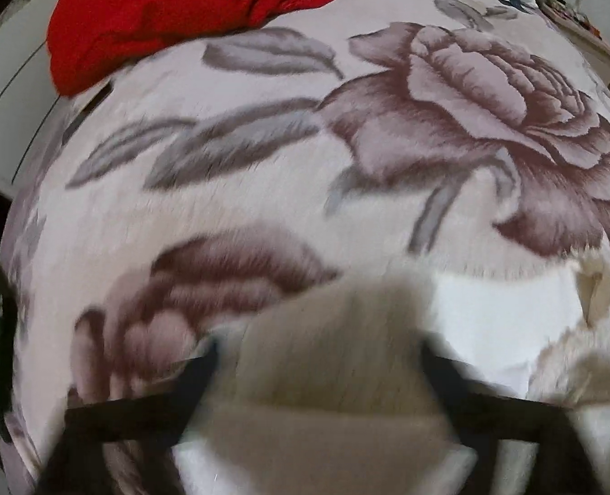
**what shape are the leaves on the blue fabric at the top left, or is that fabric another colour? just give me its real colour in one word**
red

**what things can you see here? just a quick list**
flowered blanket, red fabric, pale cloth, dark gripper fingers

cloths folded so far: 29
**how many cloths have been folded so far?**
29 cloths

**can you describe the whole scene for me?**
a pale fuzzy blanket printed with big mauve flowers and grey leaves fills most of the view. some bright red fabric sits at the top left, and some off-white cloth lies near the bottom. the dark gripper fingers are blurry at the bottom edge.

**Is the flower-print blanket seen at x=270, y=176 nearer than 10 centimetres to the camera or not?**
no

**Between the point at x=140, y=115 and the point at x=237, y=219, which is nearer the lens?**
the point at x=237, y=219

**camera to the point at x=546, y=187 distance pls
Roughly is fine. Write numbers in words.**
nineteen centimetres

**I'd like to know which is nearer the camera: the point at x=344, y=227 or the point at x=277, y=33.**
the point at x=344, y=227

